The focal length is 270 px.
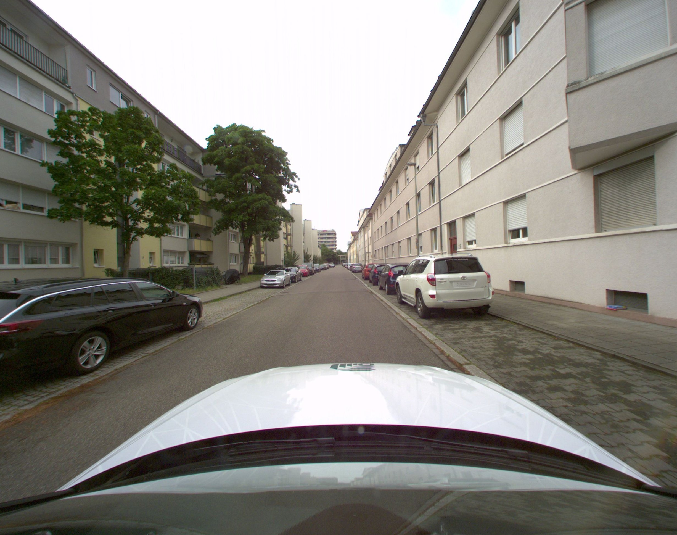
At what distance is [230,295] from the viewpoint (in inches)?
579

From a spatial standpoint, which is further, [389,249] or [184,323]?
[389,249]

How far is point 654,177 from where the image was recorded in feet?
15.6

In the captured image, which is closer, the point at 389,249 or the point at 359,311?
the point at 359,311

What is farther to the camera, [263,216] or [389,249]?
[389,249]

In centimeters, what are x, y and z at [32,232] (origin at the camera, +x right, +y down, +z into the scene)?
(-1560, -178, 1419)

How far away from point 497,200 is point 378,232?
31385 millimetres

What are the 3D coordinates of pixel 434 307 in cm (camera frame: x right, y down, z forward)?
(255, 104, 704)

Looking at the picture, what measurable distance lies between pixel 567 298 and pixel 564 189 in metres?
2.84

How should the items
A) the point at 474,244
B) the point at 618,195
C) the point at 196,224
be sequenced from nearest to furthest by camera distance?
the point at 618,195
the point at 474,244
the point at 196,224

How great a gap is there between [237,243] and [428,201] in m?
25.8

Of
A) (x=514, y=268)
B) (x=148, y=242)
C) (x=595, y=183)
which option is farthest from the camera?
(x=148, y=242)

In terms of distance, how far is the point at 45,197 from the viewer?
15.2 meters

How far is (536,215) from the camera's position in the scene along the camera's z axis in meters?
7.81

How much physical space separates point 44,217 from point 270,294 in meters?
12.4

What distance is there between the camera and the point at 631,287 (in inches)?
209

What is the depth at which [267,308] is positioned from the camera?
10.3 meters

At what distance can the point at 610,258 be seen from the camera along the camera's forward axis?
18.7 feet

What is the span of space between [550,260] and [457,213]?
20.4ft

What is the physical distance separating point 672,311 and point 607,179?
117 inches

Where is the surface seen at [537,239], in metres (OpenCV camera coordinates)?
(5.97, -0.83, 7.80)

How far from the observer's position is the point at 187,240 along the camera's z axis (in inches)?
1107

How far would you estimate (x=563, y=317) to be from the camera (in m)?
5.91
